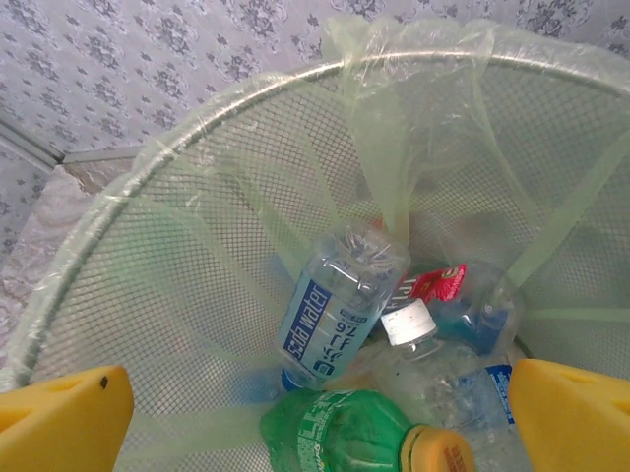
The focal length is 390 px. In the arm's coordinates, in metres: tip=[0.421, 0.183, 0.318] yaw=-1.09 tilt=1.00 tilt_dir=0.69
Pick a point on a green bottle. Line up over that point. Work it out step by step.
Green bottle: at (340, 433)
Where the gripper would land: (402, 421)
Offset right in the picture ≈ -0.035 m
Offset up in the picture ≈ -0.004 m
Picture right, in the arm's axes = (cos(yaw), sin(yaw)) = (cos(-1.09), sin(-1.09)) = (0.462, -0.887)
Picture up, in the arm's axes = (-sin(yaw), cos(yaw)) = (0.887, 0.462)
Move = offset right · picture right + offset up · picture up = -0.035 · (0.462, -0.887) + (-0.004) · (0.887, 0.462) = (-0.020, 0.029) m
Target = tip + move = (0.421, 0.183) + (-0.020, 0.029) = (0.401, 0.212) m
Length of the move = √((-0.020)² + 0.029²) = 0.035 m
Already lined up (within 0.02 m)? 0.035 ≥ 0.02, so no
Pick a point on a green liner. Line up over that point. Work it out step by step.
Green liner: at (394, 128)
Where the gripper would land: (402, 421)
Offset right in the picture ≈ 0.026 m (measured parallel to the ground, though from here the point appears left of the landing spot)
Offset up in the picture ≈ 0.119 m
Picture right, in the arm's axes = (cos(yaw), sin(yaw)) = (cos(-1.09), sin(-1.09)) = (0.462, -0.887)
Picture up, in the arm's axes = (-sin(yaw), cos(yaw)) = (0.887, 0.462)
Move = offset right · picture right + offset up · picture up = 0.026 · (0.462, -0.887) + 0.119 · (0.887, 0.462) = (0.118, 0.032) m
Target = tip + move = (0.421, 0.183) + (0.118, 0.032) = (0.539, 0.215) m
Length of the move = √(0.118² + 0.032²) = 0.122 m
Already lined up (within 0.02 m)? 0.122 ≥ 0.02, so no
